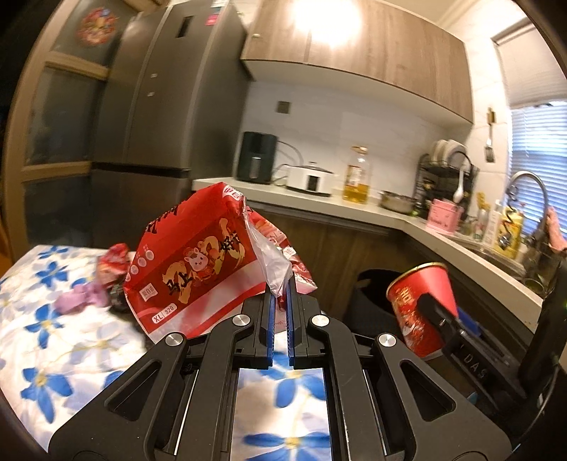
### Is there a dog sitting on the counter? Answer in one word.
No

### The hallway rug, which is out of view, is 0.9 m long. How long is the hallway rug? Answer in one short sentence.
The hallway rug is 0.9 m long.

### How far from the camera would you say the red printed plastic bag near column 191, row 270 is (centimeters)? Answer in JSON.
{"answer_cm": 13.3}

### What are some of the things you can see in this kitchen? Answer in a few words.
Fridge, faucet, cabinets, red wrapper, flowered tablecloth

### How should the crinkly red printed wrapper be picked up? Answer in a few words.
Pinch it gently by an edge

